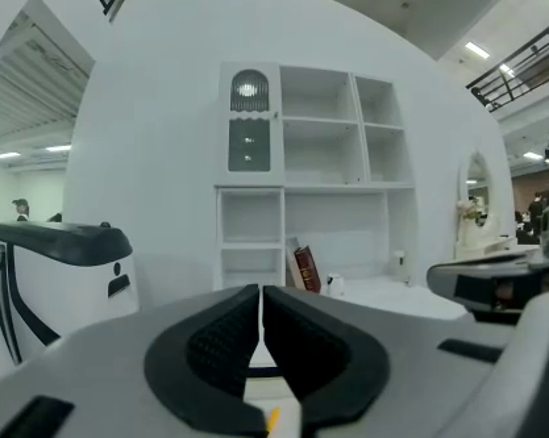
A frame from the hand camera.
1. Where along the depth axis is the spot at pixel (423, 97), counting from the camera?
The spot at pixel (423, 97) sits about 48.2in away.
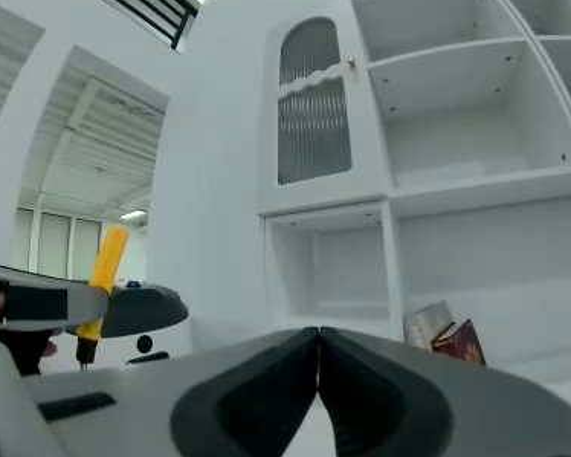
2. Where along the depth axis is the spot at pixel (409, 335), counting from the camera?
The spot at pixel (409, 335) sits about 16.8in away.
